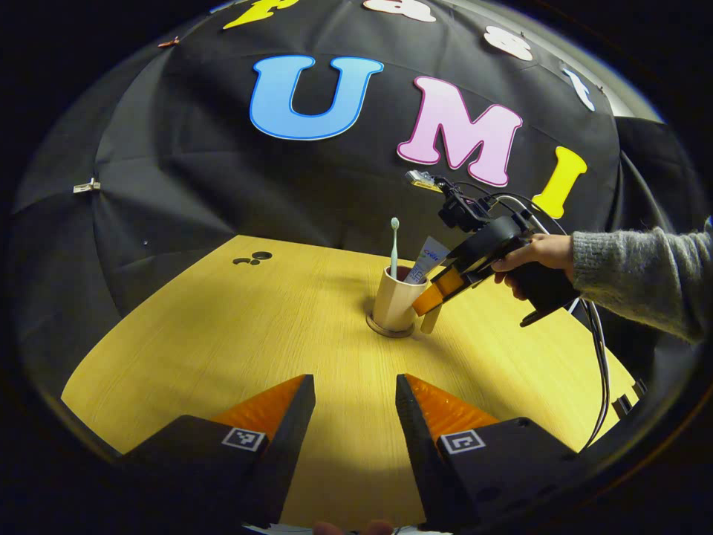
Operator: Need the farther of the point at x=258, y=244 and the point at x=329, y=117 from the camera.
Robot: The point at x=258, y=244
Operator: How far back from the lens is the point at x=253, y=145? (Unit: centimeters) A rough figure will do. Don't use digits.
Robot: Fifty centimetres
Operator: Is the point at x=261, y=133 less than 30 centimetres out from the lens? Yes or no?
Robot: No
Operator: Which is further off, the point at x=243, y=201 or the point at x=261, y=122?
Robot: The point at x=243, y=201
Operator: What's the depth to the point at x=486, y=334? (Unit: centimeters) A rough figure will do. Don't use digits.
Robot: Forty-three centimetres
Operator: How far is the point at x=486, y=334 away from the point at x=243, y=201? (Unit: centimeters) A rough figure will do. Don't use digits.
Robot: Seventy-three centimetres
